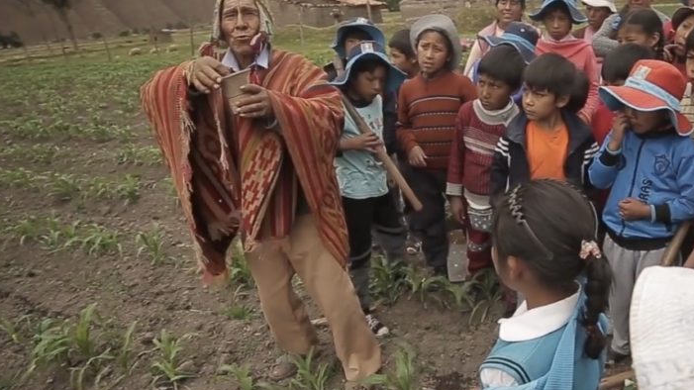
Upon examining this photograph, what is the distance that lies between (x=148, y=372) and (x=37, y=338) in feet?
3.09

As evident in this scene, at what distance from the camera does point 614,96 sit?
219cm

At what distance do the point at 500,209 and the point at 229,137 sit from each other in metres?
1.66

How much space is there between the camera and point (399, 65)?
4313 mm

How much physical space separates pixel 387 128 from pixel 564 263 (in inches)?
101

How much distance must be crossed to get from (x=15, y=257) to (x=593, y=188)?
5.07 meters

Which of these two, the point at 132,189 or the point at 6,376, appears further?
the point at 132,189

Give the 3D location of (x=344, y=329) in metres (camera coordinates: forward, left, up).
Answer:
(2.88, 0.00, -0.74)

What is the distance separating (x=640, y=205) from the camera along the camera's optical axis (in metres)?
2.18

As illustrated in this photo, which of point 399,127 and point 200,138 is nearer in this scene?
point 200,138

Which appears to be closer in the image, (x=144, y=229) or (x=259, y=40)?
(x=259, y=40)

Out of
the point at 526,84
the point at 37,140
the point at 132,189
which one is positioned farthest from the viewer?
the point at 37,140

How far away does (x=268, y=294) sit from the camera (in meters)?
2.97

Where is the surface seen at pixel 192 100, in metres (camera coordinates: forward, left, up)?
(2.72, 0.74, 0.47)

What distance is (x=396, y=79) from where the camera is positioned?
3493 millimetres

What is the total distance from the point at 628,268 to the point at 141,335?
3.18 metres

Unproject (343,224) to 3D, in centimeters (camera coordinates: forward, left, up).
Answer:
(281, 0, -16)

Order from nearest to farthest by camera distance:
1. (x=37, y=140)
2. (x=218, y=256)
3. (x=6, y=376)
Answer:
(x=218, y=256), (x=6, y=376), (x=37, y=140)

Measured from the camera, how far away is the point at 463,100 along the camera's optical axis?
343cm

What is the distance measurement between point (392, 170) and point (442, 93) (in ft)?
2.35

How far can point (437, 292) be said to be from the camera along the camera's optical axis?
11.8 feet

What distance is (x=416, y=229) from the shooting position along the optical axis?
3830mm

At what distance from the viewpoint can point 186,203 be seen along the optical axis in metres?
2.78
